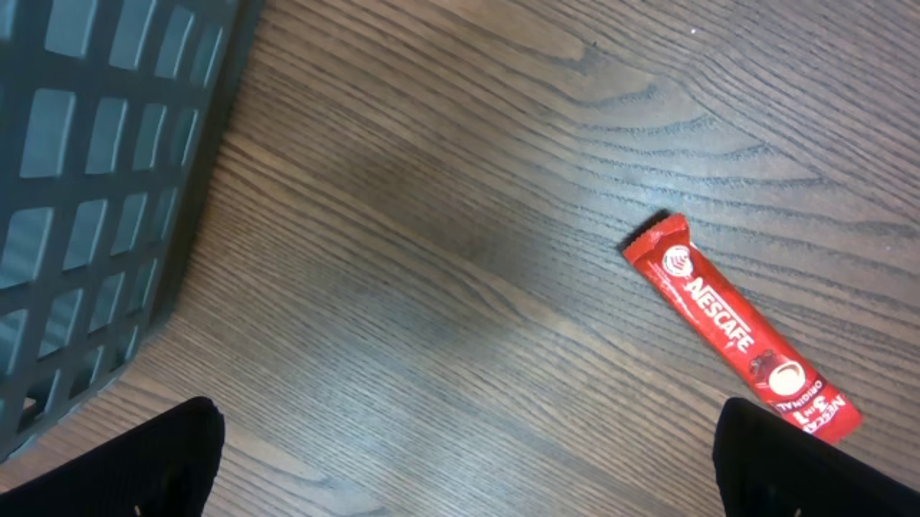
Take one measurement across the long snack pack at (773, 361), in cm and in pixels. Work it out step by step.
True size ~ 15.0 cm
Edges: (648, 229), (844, 436)
Size in pixels = sqrt((844 - 648)**2 + (436 - 229)**2) = 285 px
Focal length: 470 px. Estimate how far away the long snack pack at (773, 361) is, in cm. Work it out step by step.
Depth = focal length * true size / size in pixels = 470 * 15.0 / 285 = 24.7 cm
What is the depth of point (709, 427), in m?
0.257
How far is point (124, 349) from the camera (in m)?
0.224
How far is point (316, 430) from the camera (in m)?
0.282
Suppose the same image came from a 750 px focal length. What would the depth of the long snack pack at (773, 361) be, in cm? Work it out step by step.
Depth = focal length * true size / size in pixels = 750 * 15.0 / 285 = 39.5 cm
